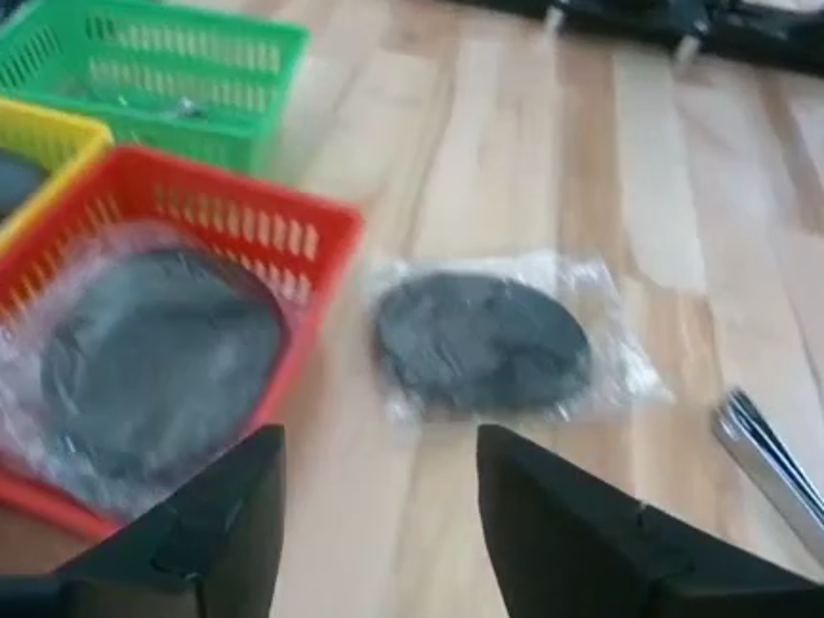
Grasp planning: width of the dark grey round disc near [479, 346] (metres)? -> About 0.099 metres.
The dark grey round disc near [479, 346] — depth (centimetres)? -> About 27.2 centimetres.
